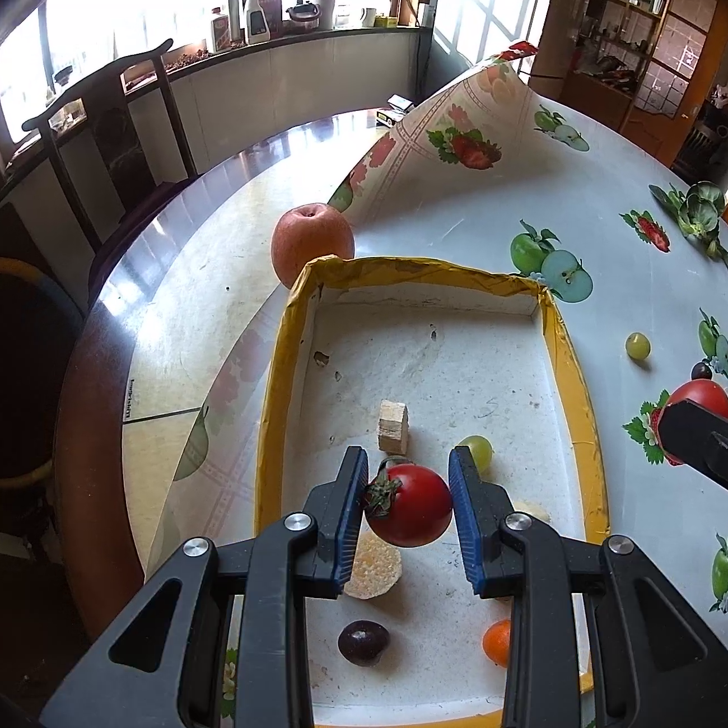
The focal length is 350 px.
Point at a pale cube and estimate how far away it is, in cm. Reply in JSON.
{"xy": [393, 427], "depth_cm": 19.2}
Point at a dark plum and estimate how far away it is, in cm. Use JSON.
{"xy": [364, 643], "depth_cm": 13.6}
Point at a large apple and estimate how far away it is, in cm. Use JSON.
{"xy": [312, 241], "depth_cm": 23.2}
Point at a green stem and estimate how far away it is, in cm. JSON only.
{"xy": [382, 495], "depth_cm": 10.2}
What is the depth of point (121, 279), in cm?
30.8
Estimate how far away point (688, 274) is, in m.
0.329
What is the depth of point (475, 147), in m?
0.346
